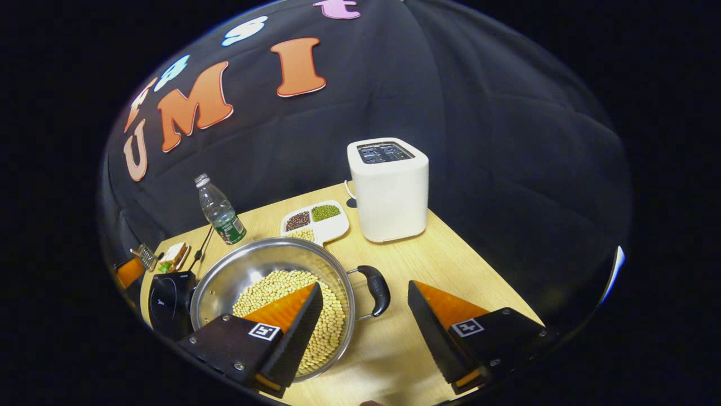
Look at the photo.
Determine the distance from the point at [410, 260] to the point at [474, 204]. (in millimetres) Roughly is fine. Number only.
516
Determine the distance from the point at [293, 326] to the point at [473, 126]. (in millimetres) Roughly is fine. Number only.
715
Determine the distance from the point at [302, 180] to the point at [484, 291]. (in millimetres) Roughly is fine. Number only.
633
If I'm looking through this camera, how far away is the point at [473, 126] (millimetres)? Roughly is fine. Number only.
483
How far off is the point at [410, 260] from whoever took this picture (millimetres)? Roughly is fine. Number only.
285
Is the camera closer to the point at [484, 291] than to the point at [293, 326]? True or false?
False
What depth does the camera see the point at [246, 173] at (millimetres)? Roughly is fine. Number only.
528
If I'm looking through this camera, how far away is the point at [474, 204] (millimetres)? Roughly is fine. Number only.
625
